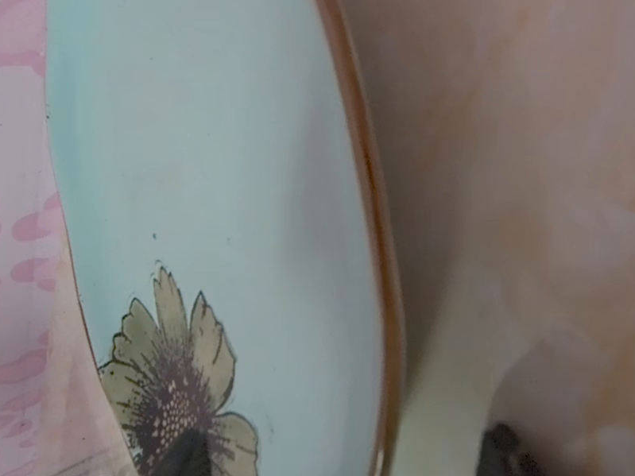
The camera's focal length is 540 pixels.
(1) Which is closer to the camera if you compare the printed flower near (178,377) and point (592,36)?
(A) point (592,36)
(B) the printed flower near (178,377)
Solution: A
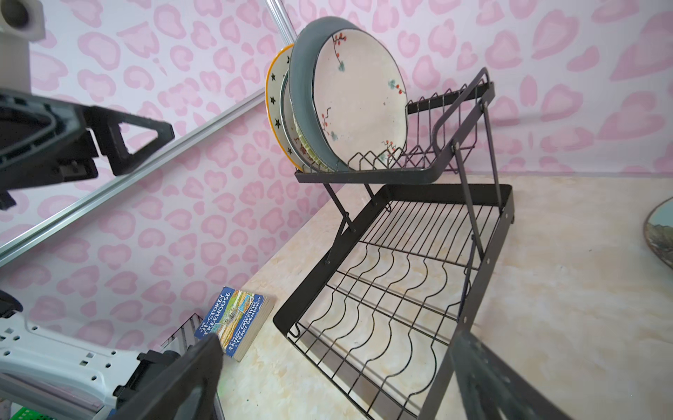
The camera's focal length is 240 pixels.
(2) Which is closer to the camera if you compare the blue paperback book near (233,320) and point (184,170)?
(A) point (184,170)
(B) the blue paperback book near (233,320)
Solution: B
